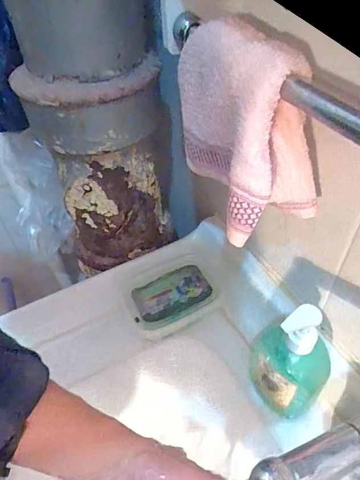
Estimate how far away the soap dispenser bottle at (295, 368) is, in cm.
42.3
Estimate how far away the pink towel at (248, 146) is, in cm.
33.2
